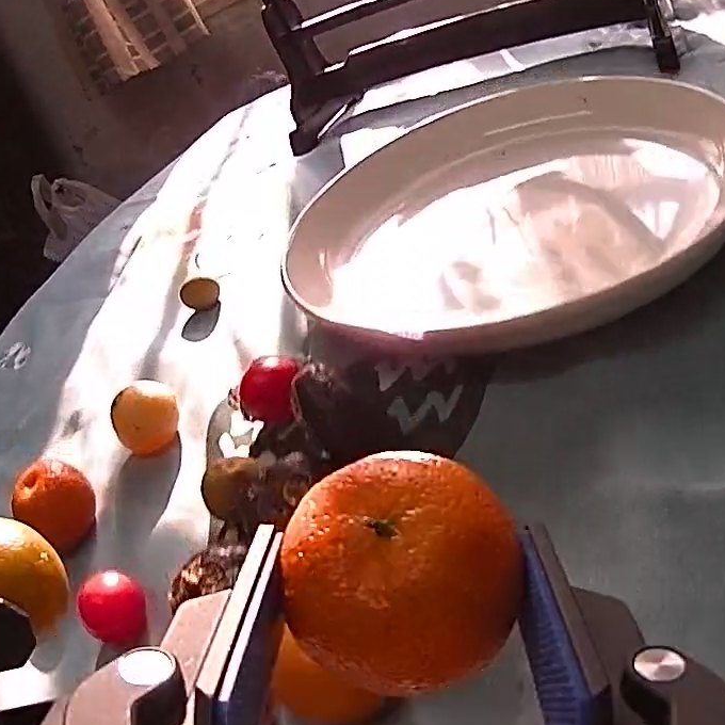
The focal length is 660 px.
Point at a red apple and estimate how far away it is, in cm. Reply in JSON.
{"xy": [109, 602], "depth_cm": 22.8}
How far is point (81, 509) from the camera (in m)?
0.292
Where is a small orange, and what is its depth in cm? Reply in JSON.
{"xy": [400, 554], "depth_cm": 10.1}
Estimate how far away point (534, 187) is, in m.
0.365
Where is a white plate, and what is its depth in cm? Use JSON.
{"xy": [530, 212], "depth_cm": 34.5}
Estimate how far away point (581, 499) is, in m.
0.205
